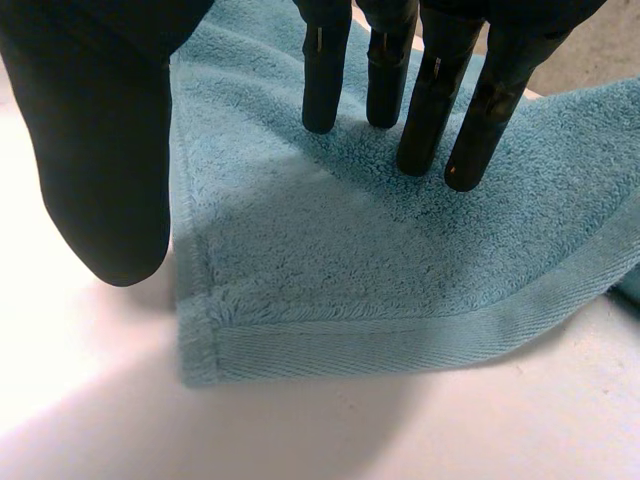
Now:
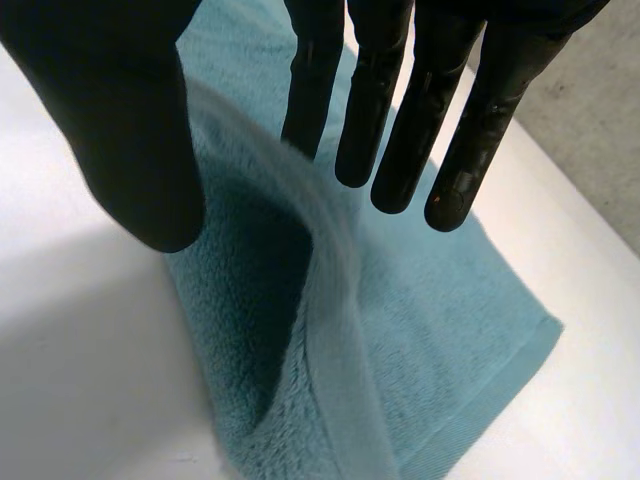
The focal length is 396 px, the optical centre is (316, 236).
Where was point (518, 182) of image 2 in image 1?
out of view
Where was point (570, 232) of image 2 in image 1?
out of view
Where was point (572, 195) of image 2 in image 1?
out of view
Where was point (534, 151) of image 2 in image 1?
out of view
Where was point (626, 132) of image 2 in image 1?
out of view
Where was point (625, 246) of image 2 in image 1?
out of view
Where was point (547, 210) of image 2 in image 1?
out of view
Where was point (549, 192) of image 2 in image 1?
out of view
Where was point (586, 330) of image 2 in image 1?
out of view
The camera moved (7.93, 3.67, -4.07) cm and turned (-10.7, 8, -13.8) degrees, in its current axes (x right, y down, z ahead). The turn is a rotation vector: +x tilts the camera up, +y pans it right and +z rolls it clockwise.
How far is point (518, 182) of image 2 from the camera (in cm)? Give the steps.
Same point in image 1: out of view, so can't triangulate
Depth ≈ 46.8 cm
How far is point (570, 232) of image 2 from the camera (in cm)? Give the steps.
Same point in image 1: out of view, so can't triangulate
Depth ≈ 47.0 cm
